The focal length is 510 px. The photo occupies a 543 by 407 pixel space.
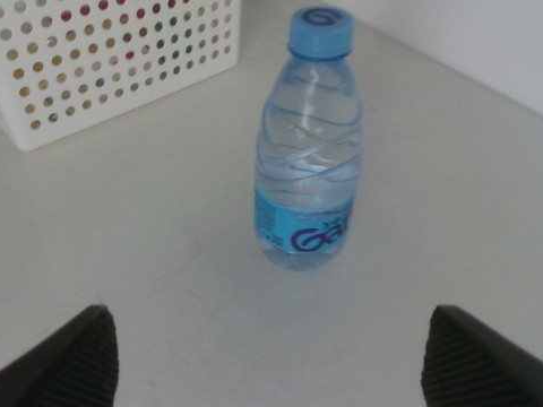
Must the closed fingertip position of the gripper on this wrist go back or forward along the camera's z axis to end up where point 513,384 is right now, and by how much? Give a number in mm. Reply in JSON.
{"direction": "back", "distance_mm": 33}

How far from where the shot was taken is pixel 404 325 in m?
0.308

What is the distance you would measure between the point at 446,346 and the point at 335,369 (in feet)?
0.613

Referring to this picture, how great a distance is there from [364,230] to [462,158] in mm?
122

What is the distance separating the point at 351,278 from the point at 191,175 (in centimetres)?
15.7

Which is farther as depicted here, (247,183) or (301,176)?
(247,183)

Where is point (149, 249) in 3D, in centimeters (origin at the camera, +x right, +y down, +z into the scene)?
(-8.4, 3.2, 34.9)

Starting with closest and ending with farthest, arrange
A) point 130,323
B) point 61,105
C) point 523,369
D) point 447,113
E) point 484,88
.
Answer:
point 523,369, point 130,323, point 61,105, point 447,113, point 484,88

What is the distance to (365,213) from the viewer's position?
0.380 metres

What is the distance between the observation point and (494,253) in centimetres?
35.2

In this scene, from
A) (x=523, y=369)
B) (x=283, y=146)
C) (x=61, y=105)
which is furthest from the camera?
(x=61, y=105)

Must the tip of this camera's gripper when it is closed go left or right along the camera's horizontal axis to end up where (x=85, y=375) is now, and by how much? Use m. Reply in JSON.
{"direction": "left", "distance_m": 0.036}

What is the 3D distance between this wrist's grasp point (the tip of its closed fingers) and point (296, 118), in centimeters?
17.0

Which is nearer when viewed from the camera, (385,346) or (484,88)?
(385,346)

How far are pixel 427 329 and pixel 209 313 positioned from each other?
0.128 meters

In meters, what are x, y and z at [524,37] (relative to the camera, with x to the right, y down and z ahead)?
(0.225, -0.148, 0.474)

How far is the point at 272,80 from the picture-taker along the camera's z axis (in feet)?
1.738

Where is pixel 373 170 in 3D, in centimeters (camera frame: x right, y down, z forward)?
(8.2, -2.7, 41.8)

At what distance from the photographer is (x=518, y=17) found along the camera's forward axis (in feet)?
1.538

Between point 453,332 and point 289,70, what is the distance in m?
0.186

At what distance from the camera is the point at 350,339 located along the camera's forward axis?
29.9cm

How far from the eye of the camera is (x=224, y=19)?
49.6 cm

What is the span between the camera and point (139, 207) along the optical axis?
38.1 centimetres

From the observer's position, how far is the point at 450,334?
0.107 meters

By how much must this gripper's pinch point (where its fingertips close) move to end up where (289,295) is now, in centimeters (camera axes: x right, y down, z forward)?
(1.1, 2.5, 20.4)

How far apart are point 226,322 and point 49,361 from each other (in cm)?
22.5

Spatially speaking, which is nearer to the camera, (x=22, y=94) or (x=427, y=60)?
(x=22, y=94)
